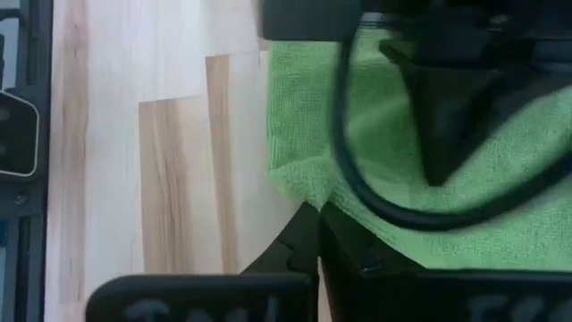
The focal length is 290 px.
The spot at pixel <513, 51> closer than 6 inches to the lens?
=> yep
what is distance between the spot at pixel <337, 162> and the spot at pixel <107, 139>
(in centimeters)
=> roughly 13.7 centimeters
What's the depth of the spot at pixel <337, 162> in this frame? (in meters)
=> roughly 0.156 meters
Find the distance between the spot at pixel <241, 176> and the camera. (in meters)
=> roughly 0.172 meters
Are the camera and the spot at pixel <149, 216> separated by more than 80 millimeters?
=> yep
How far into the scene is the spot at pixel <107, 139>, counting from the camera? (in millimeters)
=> roughly 175 millimeters
